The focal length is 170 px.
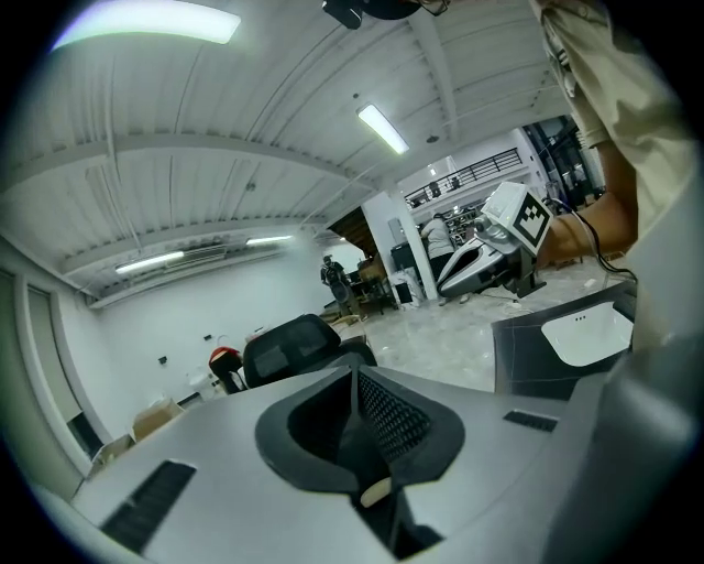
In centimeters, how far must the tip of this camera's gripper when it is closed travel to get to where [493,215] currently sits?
31.9

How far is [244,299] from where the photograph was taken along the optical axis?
3675 millimetres

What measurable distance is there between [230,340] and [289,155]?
12.585ft

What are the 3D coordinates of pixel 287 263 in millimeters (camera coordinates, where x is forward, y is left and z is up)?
(4825, 1939, 576)

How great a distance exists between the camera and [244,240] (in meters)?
3.411

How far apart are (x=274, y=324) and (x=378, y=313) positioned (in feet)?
9.074

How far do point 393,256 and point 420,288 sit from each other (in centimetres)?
106.5

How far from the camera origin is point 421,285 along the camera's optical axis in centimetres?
365.8

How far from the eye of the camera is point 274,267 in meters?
4.475

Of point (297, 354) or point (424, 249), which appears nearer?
point (297, 354)

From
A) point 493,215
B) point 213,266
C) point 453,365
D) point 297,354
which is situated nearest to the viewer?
point 493,215

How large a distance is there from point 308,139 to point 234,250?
10.949 feet

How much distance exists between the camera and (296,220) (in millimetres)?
3693

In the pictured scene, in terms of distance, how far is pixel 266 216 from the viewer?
3.040m

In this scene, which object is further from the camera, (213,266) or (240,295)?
(240,295)

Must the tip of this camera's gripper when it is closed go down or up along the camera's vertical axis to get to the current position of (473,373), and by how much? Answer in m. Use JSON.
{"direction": "down", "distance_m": 0.768}

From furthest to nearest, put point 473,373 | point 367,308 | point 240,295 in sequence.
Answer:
1. point 367,308
2. point 240,295
3. point 473,373

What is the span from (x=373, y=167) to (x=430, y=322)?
2916mm

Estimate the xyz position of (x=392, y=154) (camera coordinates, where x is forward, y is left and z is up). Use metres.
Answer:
(2.559, -0.752, 2.364)

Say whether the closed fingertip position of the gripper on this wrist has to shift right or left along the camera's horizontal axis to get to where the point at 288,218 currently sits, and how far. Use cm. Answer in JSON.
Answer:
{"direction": "left", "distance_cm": 145.1}

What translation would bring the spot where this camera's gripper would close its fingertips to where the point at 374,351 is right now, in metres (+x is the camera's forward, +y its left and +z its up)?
(2.219, -0.335, -0.974)

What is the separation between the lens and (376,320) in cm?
362.5

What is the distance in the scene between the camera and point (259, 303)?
392.7 centimetres

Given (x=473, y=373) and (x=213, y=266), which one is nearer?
(x=473, y=373)

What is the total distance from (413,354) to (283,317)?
361.9 centimetres

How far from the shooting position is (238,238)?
10.657ft

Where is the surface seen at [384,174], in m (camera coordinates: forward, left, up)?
(3.283, -0.741, 2.426)
